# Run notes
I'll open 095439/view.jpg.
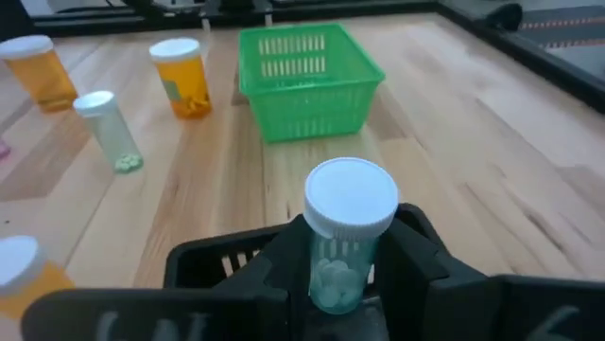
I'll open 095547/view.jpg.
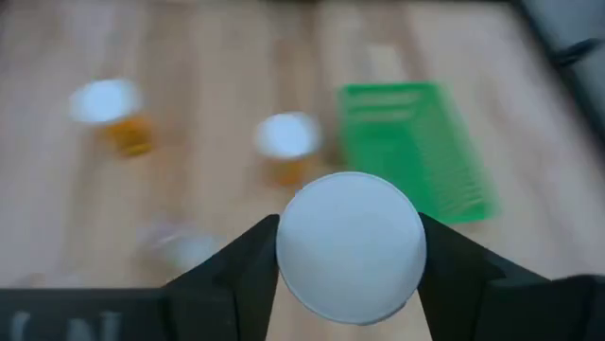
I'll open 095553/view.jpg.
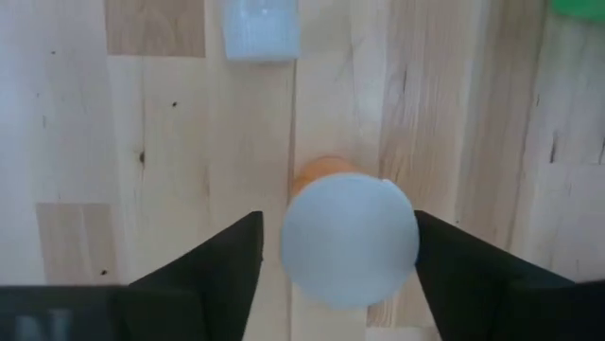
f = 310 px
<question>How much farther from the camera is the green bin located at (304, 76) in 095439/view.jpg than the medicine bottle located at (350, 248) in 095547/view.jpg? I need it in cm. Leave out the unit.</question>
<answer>27.8</answer>
